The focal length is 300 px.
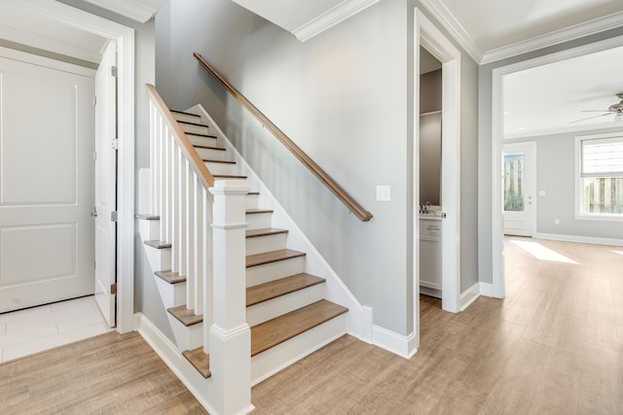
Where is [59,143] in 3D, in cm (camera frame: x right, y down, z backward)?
(-237, -60, -280)

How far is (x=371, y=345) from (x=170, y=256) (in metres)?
1.49

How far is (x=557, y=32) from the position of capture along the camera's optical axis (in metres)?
2.62

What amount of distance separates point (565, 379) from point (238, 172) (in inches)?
123

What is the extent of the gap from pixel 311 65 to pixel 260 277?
1784 mm

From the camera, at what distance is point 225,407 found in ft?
4.47

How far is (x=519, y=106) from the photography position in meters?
5.03

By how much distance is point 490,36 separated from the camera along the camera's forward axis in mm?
2686

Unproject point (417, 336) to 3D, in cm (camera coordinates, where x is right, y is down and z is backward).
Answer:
(72, 89, -204)

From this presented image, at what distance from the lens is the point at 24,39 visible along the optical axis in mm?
2564

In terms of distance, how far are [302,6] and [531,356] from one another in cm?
287

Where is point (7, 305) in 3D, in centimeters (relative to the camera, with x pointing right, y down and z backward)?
(-265, 86, -259)

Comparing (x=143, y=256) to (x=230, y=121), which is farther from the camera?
(x=230, y=121)

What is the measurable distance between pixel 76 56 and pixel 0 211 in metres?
1.55

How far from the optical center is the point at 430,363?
1864 millimetres

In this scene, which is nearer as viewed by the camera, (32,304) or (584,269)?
(32,304)

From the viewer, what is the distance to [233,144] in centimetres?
345

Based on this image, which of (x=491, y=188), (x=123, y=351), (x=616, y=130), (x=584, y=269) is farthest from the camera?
(x=616, y=130)

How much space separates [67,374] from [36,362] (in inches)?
12.4

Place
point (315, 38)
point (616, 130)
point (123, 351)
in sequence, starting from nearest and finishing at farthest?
1. point (123, 351)
2. point (315, 38)
3. point (616, 130)

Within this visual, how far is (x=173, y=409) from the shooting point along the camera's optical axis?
1459 mm

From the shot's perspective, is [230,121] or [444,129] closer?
[444,129]

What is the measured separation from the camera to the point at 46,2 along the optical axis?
1.89m
